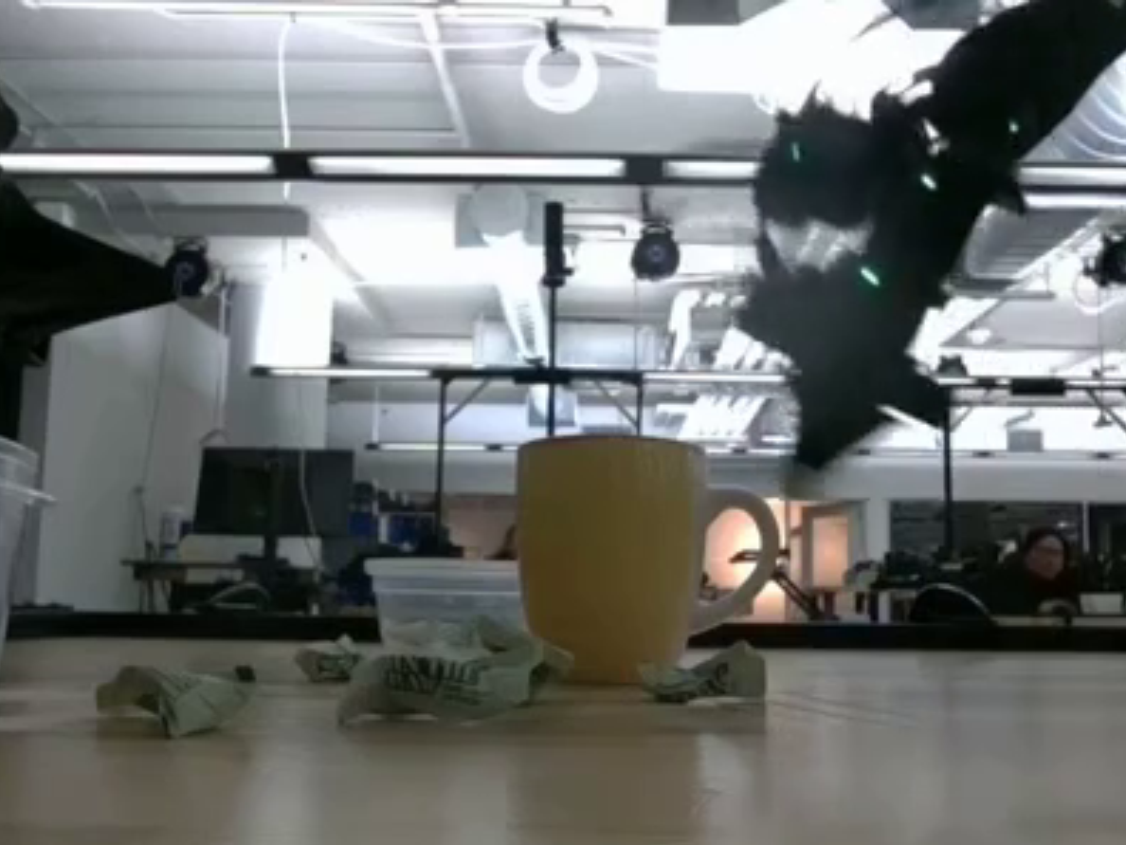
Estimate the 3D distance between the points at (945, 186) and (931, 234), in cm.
2.7
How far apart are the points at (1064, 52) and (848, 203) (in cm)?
13.1
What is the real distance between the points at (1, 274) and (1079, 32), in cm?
53.7
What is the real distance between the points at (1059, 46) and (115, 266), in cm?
48.2
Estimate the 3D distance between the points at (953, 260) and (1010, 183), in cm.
4.9
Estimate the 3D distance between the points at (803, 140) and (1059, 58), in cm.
14.0
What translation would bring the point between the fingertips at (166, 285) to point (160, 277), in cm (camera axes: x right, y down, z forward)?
0.2, -0.1, -1.1
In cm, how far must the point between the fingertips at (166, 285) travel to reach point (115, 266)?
2.4
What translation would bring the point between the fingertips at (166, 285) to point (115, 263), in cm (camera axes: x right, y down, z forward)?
-1.4, -0.5, -1.9
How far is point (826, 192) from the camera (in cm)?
55.5
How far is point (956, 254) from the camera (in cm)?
53.4
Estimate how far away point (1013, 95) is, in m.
0.50
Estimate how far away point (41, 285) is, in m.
0.39
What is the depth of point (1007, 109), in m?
0.50
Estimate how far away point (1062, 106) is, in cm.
52.3
